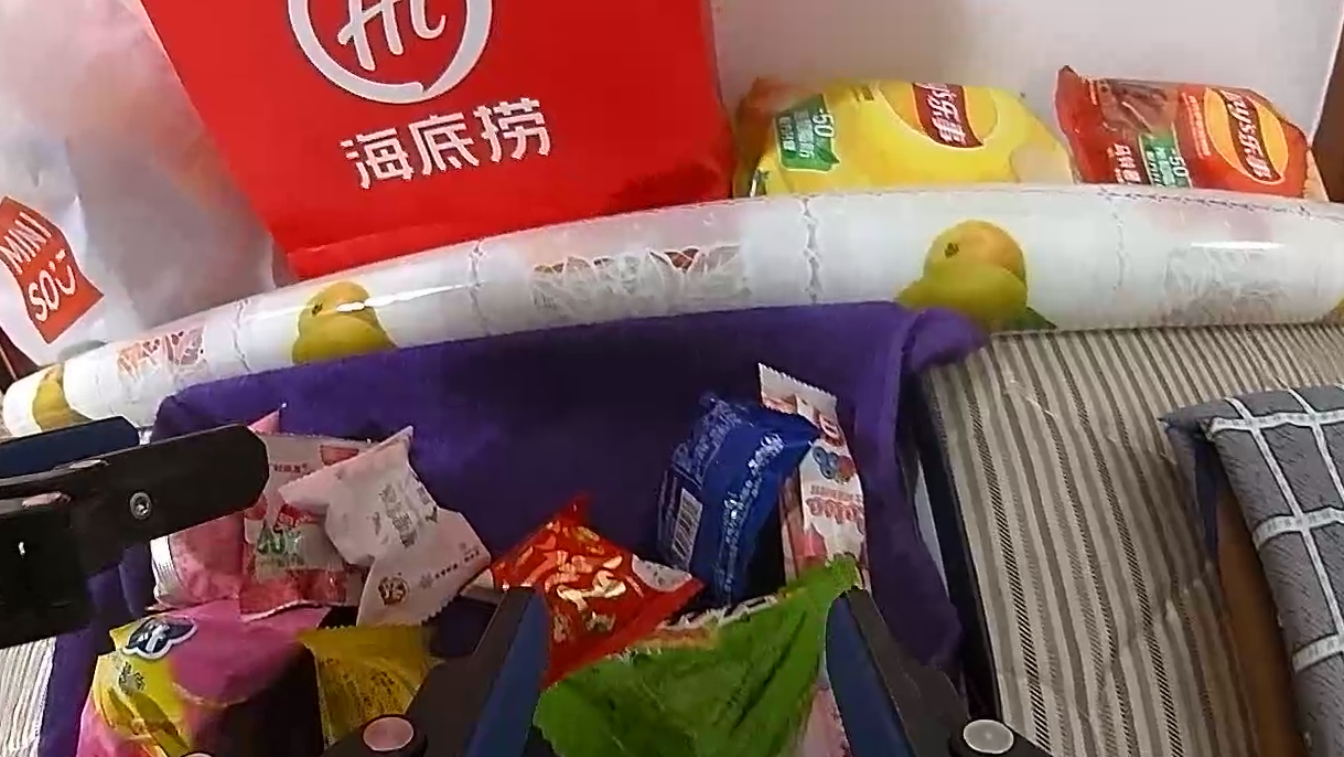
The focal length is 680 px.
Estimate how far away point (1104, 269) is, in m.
0.220
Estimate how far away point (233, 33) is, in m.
0.192
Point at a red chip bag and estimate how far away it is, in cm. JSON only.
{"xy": [1194, 132], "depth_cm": 26.6}
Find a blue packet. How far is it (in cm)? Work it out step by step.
Location: (731, 484)
Edge pixels: (688, 570), (763, 407)
Size in pixels = sqrt((763 - 688)^2 + (570 - 407)^2) = 179 px
Physical size ≈ 5.3 cm
Depth = focal length * physical size / size in pixels = 680 * 5.3 / 179 = 20.1 cm
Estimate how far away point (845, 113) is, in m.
0.283
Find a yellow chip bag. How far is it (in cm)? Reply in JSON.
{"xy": [907, 132], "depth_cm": 27.9}
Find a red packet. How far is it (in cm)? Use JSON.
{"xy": [588, 575], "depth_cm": 19.1}
